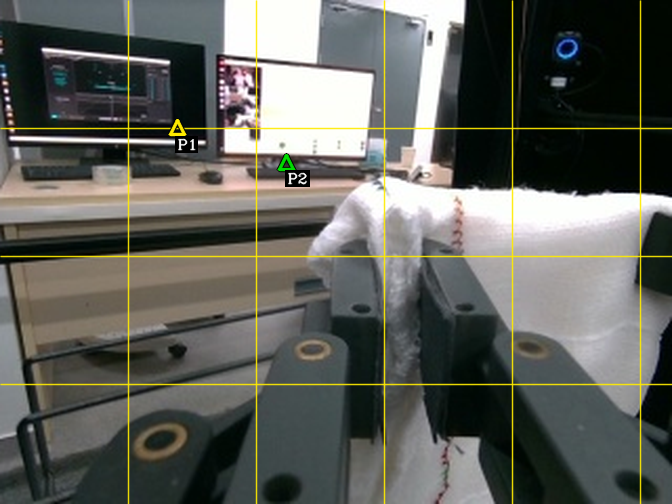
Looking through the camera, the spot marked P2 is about 1.80 meters away.
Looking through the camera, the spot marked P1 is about 1.62 meters away.
